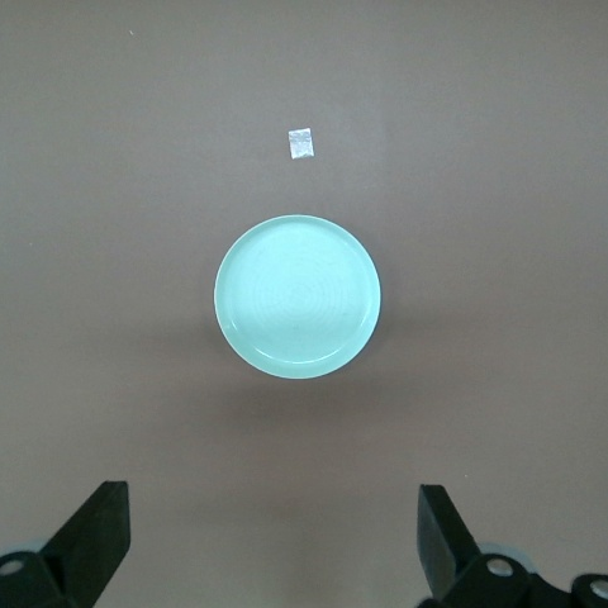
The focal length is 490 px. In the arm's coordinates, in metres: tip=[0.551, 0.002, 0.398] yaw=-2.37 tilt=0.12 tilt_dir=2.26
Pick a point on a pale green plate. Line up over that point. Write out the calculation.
Pale green plate: at (298, 291)
Spot straight below the gripper: (301, 291)
Gap right in the image ≈ -0.004 m
Gap up in the image ≈ -0.001 m
Image right, in the arm's axes = (cos(yaw), sin(yaw)) = (cos(-2.37), sin(-2.37)) = (-0.717, -0.697)
Image up, in the arm's axes = (-sin(yaw), cos(yaw)) = (0.697, -0.717)
Move = gap right * image right + gap up * image up = -0.004 * (-0.717, -0.697) + (-0.001) * (0.697, -0.717) = (0.002, 0.004) m
New position = tip + move = (0.551, 0.002) + (0.002, 0.004) = (0.553, 0.006) m
Distance to move = sqrt(0.002^2 + 0.004^2) = 0.004 m
Lined up to begin with (within 0.02 m)? 0.004 < 0.02, so yes
